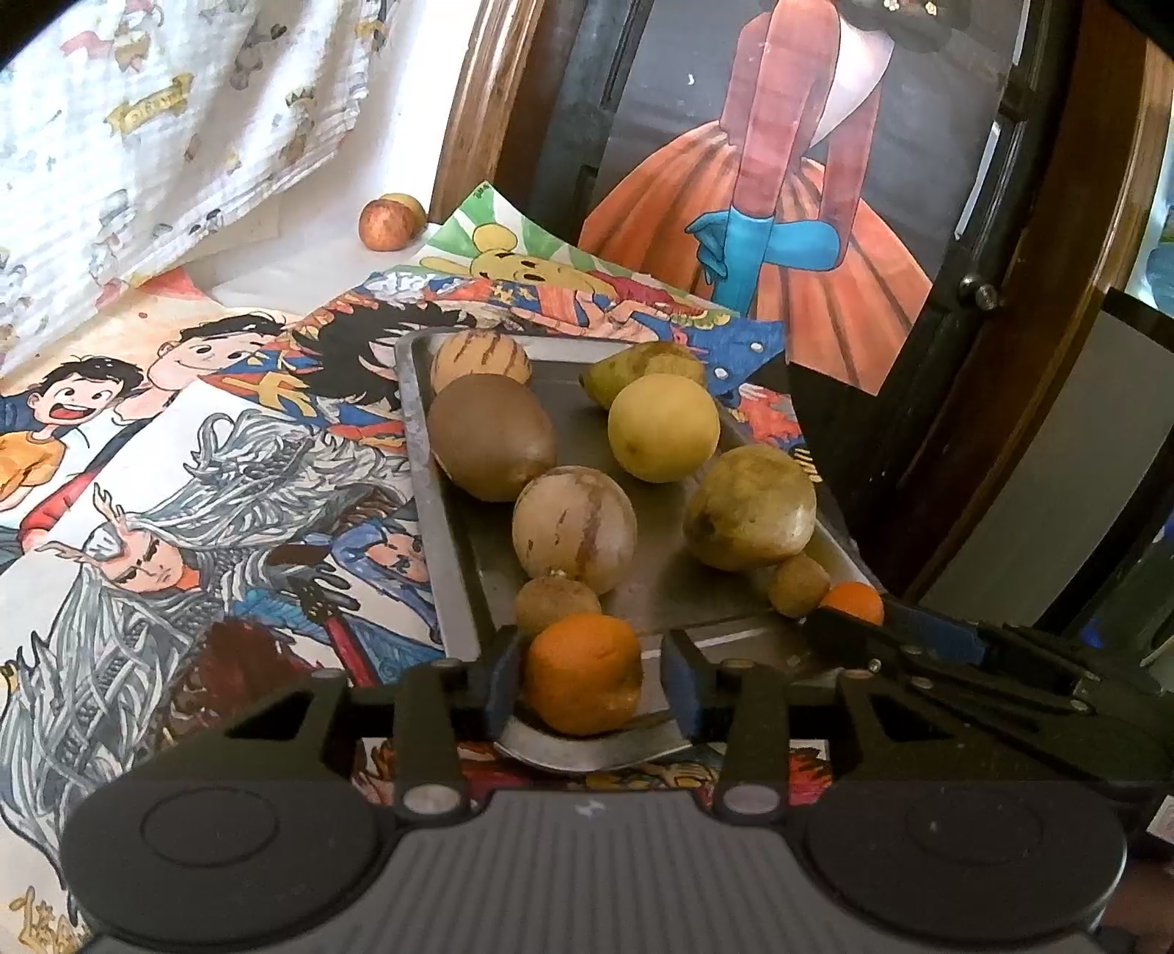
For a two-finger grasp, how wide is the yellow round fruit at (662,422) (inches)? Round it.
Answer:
That'd be about 2 inches.
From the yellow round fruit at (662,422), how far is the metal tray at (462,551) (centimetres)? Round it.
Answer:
About 12 centimetres, straight-line.
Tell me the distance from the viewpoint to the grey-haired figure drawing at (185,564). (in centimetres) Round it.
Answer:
Depth: 16 centimetres.
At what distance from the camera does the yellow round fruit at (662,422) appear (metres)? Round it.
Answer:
The camera is 0.26 metres from the yellow round fruit at (662,422).
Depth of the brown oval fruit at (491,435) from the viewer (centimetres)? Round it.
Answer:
Close to 21 centimetres.
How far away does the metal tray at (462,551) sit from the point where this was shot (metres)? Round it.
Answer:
The metal tray at (462,551) sits about 0.20 metres away.
